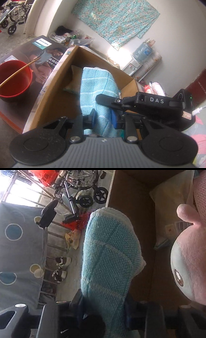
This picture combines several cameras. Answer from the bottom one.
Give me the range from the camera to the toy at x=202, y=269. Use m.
0.169 m from the camera.

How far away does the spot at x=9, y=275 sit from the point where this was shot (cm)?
Roughly 222.0 cm from the viewpoint.

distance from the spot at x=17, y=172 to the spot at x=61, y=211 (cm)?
Roughly 91.3 cm in a straight line.

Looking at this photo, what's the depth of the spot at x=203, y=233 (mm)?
Approximately 181 mm.

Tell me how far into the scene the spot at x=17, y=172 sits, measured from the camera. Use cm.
225.8 cm from the camera.

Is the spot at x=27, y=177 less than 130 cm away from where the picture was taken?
No.

